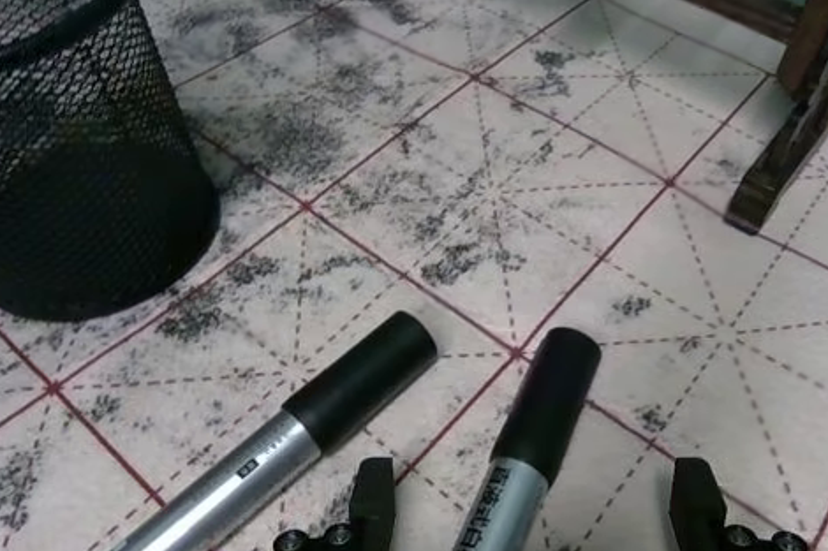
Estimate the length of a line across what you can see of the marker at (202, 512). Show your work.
True size ≈ 1.5 cm
Edges: (184, 491), (222, 537)
Apparent size = √((222 - 184)² + (537 - 491)²) = 60 px
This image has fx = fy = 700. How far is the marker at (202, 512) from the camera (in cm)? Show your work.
Depth = focal length × true size / apparent size = 700 × 1.5 / 60 = 17.5 cm
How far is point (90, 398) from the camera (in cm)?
20.7
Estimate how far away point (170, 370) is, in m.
0.21
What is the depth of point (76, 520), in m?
0.18
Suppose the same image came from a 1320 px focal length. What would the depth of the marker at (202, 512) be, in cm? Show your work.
Depth = focal length × true size / apparent size = 1320 × 1.5 / 60 = 33.0 cm
